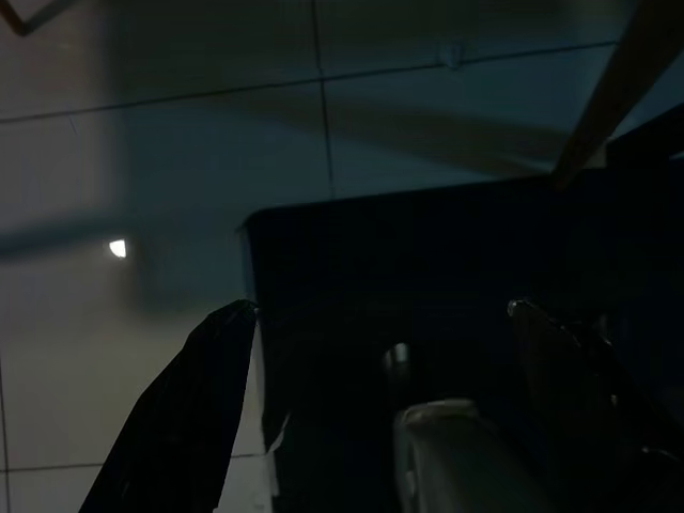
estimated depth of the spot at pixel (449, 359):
663 mm
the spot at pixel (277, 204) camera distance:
698 mm
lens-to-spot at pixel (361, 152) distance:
691 mm
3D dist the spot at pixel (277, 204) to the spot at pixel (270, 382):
282 mm
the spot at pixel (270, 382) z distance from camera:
689 mm
